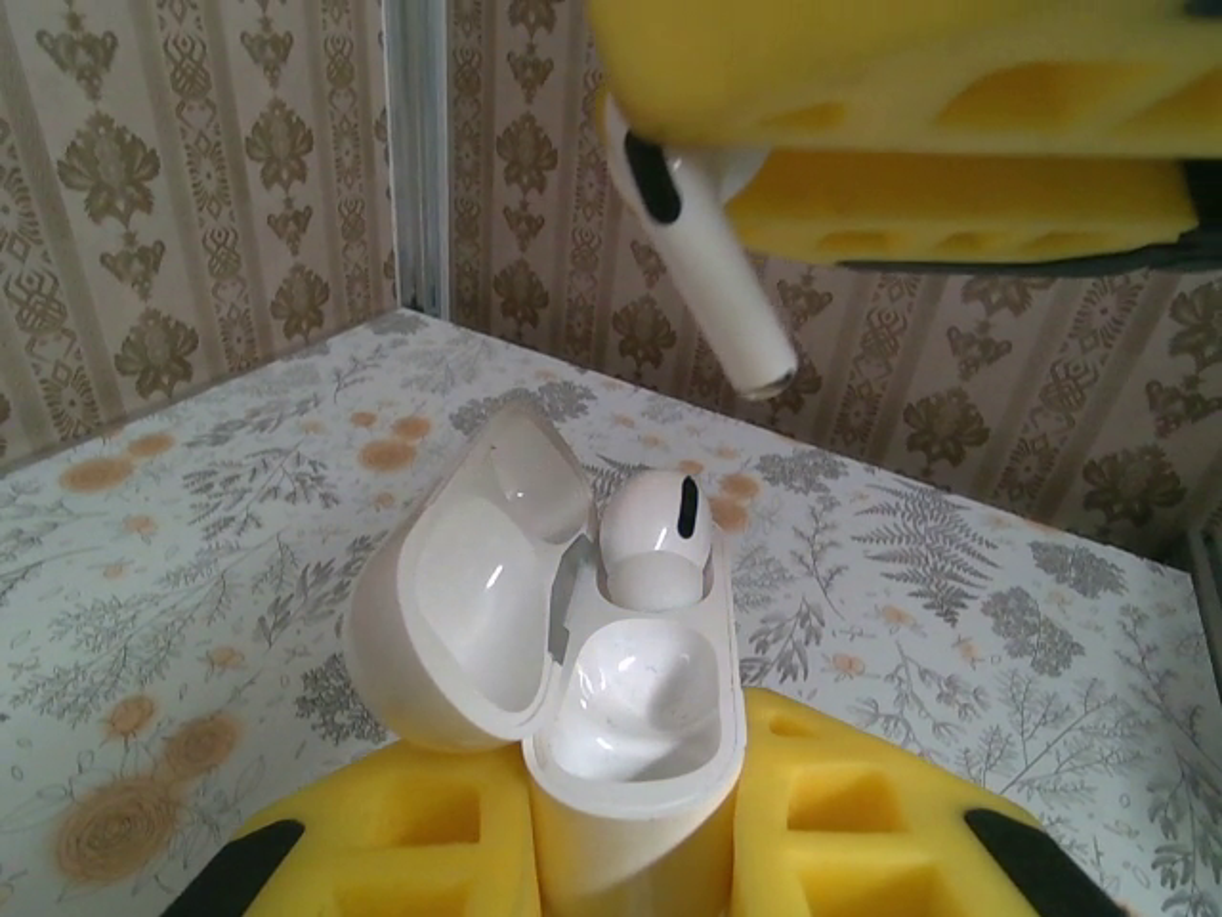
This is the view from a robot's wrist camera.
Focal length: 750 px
- the earbud at (655, 533) width: 14 mm.
- the earbud at (655, 533) camera depth: 93 mm.
- Euclidean the white charging case at (485, 639)–the earbud at (655, 533): 30 mm.
